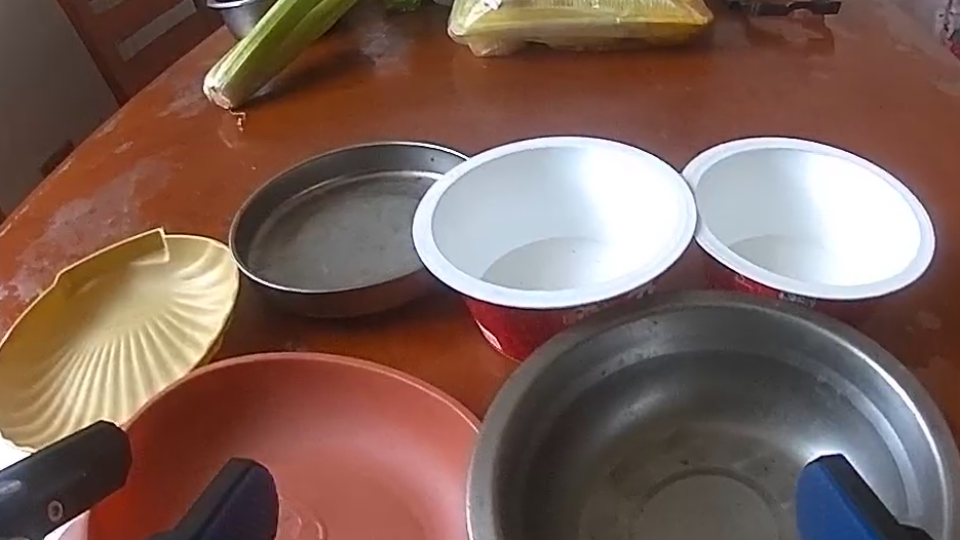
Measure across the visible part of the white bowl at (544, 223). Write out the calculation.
Physical span ≈ 10.9 cm
Opposite edges: (414, 222), (695, 222)
Span in pixels = 695 - 414 = 281 px
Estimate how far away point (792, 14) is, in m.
0.572
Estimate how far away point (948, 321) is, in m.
0.256
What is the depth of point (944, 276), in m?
0.279
